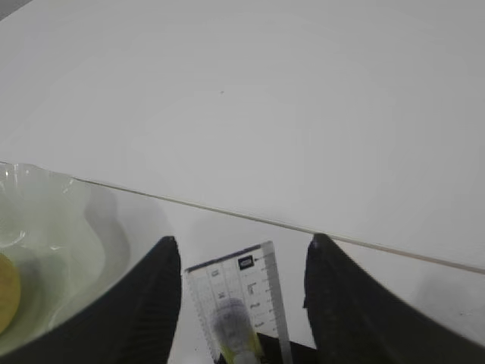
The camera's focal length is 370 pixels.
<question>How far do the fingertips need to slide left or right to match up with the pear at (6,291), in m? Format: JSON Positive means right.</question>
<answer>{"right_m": -0.166}</answer>
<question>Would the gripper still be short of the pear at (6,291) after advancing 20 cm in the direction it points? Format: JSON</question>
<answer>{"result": false}</answer>
